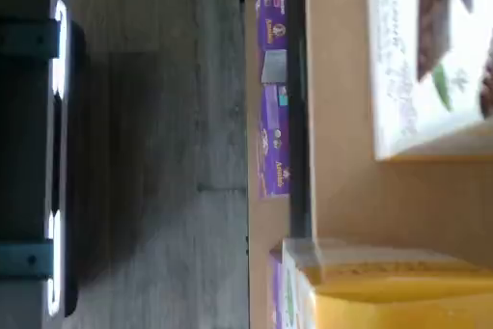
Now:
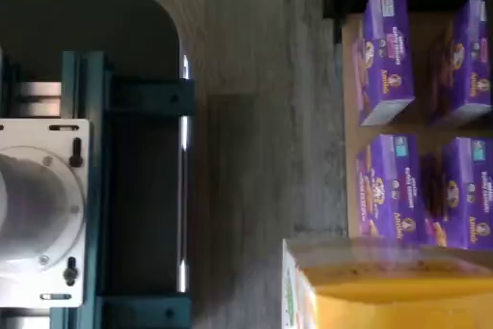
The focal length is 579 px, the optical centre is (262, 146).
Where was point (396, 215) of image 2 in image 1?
[277, 164]
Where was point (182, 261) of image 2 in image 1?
[56, 211]
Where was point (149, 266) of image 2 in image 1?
[15, 214]
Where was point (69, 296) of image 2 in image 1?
out of view
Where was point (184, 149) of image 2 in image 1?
[60, 96]
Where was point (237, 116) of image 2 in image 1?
[140, 74]
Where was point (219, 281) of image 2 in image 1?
[119, 241]
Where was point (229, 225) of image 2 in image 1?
[130, 184]
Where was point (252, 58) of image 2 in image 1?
[156, 15]
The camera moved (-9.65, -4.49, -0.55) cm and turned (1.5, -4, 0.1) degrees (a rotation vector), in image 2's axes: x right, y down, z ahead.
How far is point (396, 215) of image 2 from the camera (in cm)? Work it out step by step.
Same point in image 1: (277, 164)
Lens distortion: small
Without the rotation = (277, 164) rotated by (-1.5, 4, -0.1) degrees = (318, 179)
Shift in x = 318 − 396 = -78 px
Pixels from centre = 318 − 262 = 56 px
Depth = (focal length × move right − pixels from centre × move ahead) / shift = (579 × (-9.65) − 56 × (-0.55)) / (-78) = (-5587.35 − (-30.8)) / (-78) = -5556.55 / (-78) = 71.2 cm
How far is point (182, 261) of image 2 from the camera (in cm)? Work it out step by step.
Same point in image 1: (56, 211)
Lens distortion: small
Without the rotation = (56, 211) rotated by (-1.5, 4, -0.1) degrees = (100, 225)
Shift in x = 100 − 182 = -82 px
Pixels from centre = 100 − 262 = -162 px
Depth = (focal length × move right − pixels from centre × move ahead) / shift = (579 × (-9.65) − (-162) × (-0.55)) / (-82) = (-5587.35 − 89.1) / (-82) = -5676.45 / (-82) = 69.2 cm
